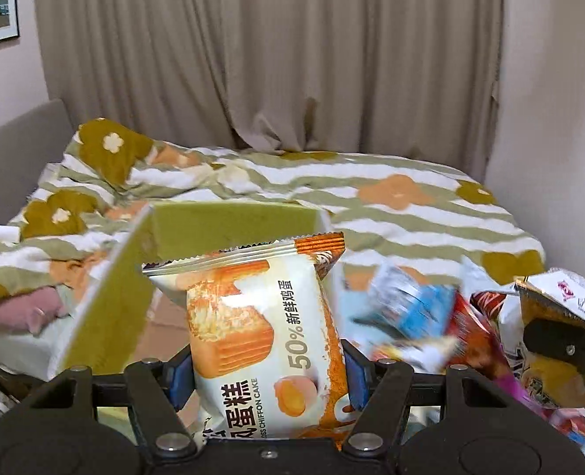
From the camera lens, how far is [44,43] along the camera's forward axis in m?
1.052

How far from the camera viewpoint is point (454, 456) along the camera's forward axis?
4.8 cm

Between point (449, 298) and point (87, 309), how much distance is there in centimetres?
41.9

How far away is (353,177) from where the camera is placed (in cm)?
117.1

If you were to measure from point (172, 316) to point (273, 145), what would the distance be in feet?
3.542

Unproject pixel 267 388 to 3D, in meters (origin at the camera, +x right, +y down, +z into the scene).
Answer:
(-0.009, 0.056, 0.112)

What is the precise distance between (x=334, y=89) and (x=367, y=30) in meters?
0.327

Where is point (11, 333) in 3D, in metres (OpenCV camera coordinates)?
(-0.751, 0.235, 0.601)

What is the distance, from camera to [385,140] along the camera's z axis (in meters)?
1.475

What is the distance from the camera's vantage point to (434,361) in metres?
0.304

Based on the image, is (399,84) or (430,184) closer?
(430,184)

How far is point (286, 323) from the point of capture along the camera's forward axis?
12.3cm

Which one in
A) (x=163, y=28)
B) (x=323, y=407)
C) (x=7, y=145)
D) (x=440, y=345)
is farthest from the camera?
(x=163, y=28)

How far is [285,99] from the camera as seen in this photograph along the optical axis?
131.6 cm

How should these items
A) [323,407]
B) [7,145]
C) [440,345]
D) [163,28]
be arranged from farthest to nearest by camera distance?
[163,28] → [7,145] → [440,345] → [323,407]

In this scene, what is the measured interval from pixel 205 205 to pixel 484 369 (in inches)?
16.60

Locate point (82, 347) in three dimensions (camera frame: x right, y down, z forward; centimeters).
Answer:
(-20.6, 10.4, 25.8)

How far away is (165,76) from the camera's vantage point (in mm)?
1279

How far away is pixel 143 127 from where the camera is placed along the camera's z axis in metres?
1.424

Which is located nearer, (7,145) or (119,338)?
(119,338)

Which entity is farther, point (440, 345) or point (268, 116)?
point (268, 116)

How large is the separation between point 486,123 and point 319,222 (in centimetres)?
136.8

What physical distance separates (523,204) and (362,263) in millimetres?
881
